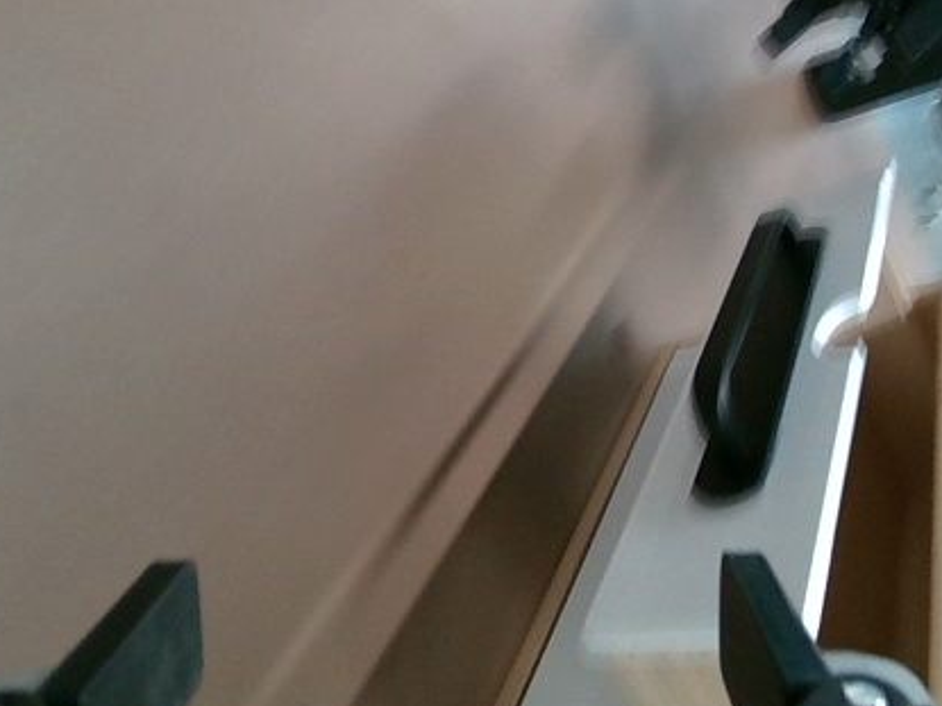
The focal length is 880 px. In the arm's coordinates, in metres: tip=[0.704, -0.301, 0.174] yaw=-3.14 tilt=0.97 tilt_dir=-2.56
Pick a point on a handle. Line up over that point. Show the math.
Handle: pixel (750, 357)
Where the gripper would land: (42, 588)
Error right in the picture: about 0.198 m
Error up in the picture: about 0.085 m
Picture right, in the arm's axes = (cos(yaw), sin(yaw)) = (cos(-3.14), sin(-3.14)) = (-1.000, -0.002)
Picture up, in the arm's axes = (-sin(yaw), cos(yaw)) = (0.002, -1.000)
Move = error right * picture right + error up * picture up = 0.198 * (-1.000, -0.002) + 0.085 * (0.002, -1.000) = (-0.198, -0.085) m
New position = tip + move = (0.704, -0.301) + (-0.198, -0.085) = (0.506, -0.386) m
Distance to move = sqrt((-0.198)^2 + (-0.085)^2) = 0.215 m
Lined up already (within 0.02 m)? 0.215 >= 0.02, so no
